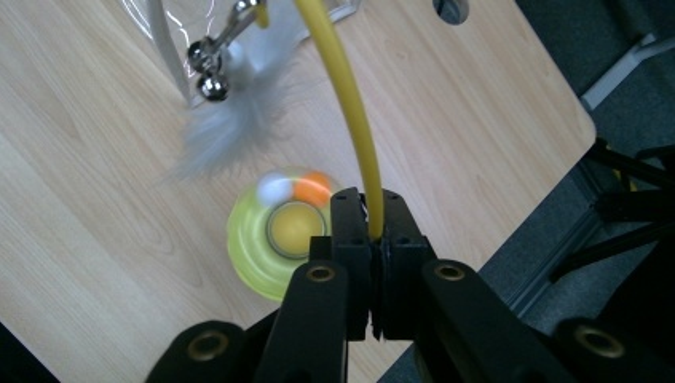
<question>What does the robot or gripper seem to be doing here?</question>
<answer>Gripping a yellow flexible tube</answer>
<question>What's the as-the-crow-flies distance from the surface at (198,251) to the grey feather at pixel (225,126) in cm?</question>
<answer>11.3</answer>
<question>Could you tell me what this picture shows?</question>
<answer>A black gripper holds a yellow tube above a light wooden table with a round green object containing colored balls, a fluffy grey-white feather and a clear container.</answer>
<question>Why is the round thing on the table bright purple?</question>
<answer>It's not purple; it's yellow-green.</answer>
